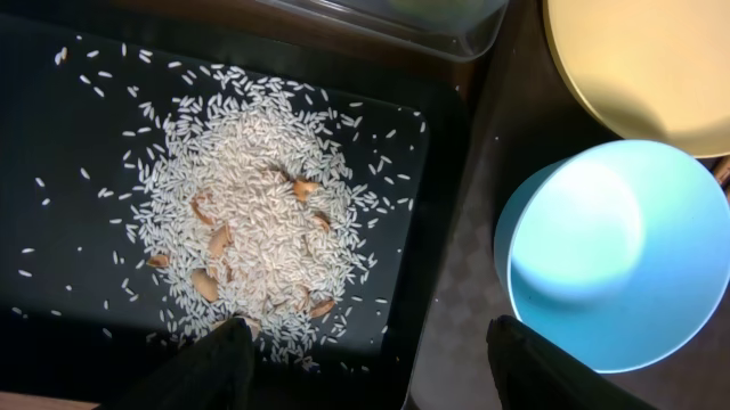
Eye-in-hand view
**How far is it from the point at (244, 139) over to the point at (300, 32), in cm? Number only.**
6.5

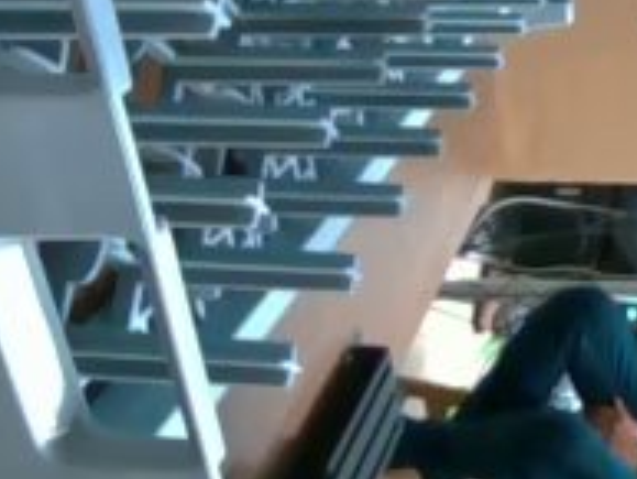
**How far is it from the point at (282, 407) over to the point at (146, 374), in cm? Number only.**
28.3

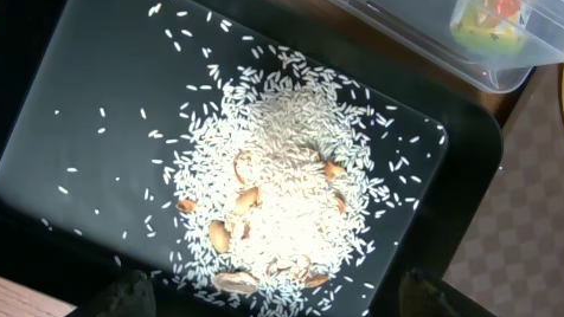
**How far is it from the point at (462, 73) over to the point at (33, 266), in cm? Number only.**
27.7

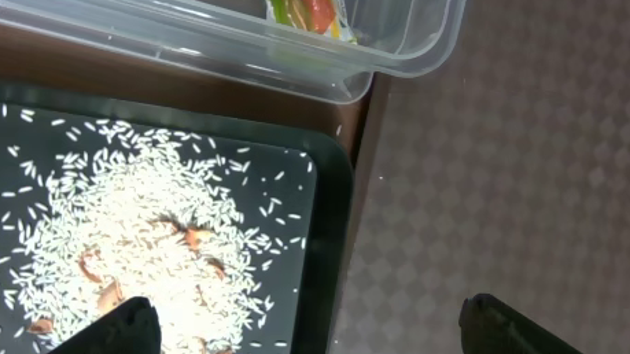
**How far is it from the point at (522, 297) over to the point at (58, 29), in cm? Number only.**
32.2

